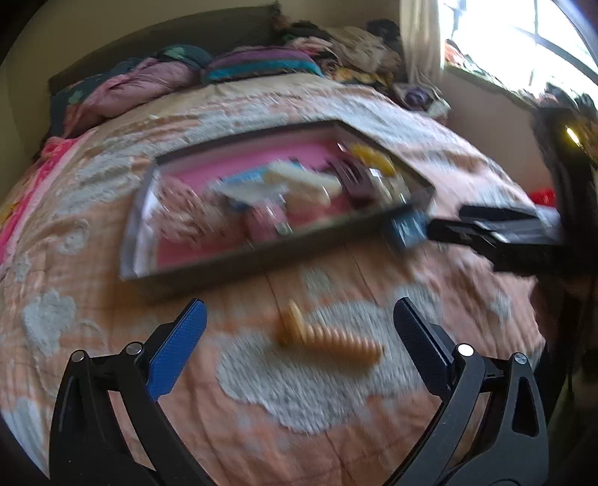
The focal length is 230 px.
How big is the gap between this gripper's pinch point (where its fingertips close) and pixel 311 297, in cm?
4.6

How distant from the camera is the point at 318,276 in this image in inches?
7.27

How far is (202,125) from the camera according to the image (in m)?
0.43

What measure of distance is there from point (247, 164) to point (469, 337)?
0.33 meters

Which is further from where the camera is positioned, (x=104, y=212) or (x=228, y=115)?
(x=228, y=115)

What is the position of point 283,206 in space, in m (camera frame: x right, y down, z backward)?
(-0.013, -0.027, -0.196)

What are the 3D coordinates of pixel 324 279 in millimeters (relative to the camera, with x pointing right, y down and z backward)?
(21, 33, -184)

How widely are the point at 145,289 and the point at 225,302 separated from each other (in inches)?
2.59

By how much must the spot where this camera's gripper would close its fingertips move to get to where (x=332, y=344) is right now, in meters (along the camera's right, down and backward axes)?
(0.023, 0.036, -0.012)

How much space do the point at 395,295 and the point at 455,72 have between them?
189.5cm

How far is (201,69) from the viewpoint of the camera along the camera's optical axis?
2.938 ft

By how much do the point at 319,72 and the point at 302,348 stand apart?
1317mm

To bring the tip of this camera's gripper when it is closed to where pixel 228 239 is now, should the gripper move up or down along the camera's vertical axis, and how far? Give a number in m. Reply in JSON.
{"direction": "up", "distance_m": 0.034}

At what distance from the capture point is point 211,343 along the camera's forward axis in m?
0.14

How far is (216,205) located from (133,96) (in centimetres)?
115.9

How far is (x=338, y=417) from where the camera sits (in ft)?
0.38

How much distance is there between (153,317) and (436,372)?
0.632 feet

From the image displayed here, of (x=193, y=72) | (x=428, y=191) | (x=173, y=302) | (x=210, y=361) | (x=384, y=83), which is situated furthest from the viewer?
(x=384, y=83)

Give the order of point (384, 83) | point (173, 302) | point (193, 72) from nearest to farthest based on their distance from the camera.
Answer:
point (173, 302) → point (193, 72) → point (384, 83)

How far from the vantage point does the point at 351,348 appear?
140mm

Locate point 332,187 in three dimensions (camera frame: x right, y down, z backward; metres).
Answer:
(0.031, -0.047, -0.205)

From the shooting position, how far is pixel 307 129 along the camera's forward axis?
34.1cm

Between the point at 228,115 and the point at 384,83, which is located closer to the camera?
the point at 228,115

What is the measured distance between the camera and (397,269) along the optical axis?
0.19 metres

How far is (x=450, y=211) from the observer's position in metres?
0.24

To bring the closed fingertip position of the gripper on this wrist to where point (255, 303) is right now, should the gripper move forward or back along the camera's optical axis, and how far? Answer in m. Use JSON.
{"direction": "forward", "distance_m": 0.037}

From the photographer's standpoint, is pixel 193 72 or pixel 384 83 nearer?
pixel 193 72
